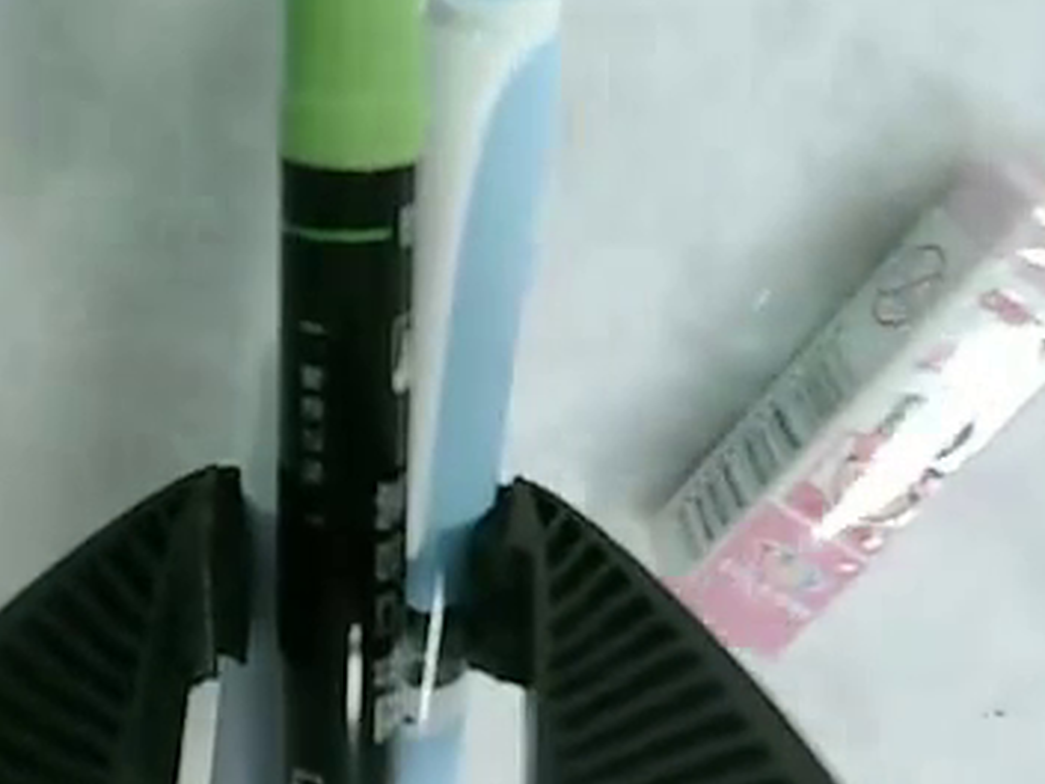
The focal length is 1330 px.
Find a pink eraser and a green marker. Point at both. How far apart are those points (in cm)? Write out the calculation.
Pink eraser: at (892, 411), depth ≈ 15.6 cm
Green marker: at (348, 72), depth ≈ 11.2 cm
Offset across the image ≈ 6.9 cm
Depth offset = 15.6 − 11.2 = 4.4 cm
Total distance = √(offset across the image² + depth offset²) = √(6.9² + 4.4²) = 8.2 cm
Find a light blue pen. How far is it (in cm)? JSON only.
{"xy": [482, 132], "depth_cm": 12.3}
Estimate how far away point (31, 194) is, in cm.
16.3
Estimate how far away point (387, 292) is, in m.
0.12
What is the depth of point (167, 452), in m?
0.17
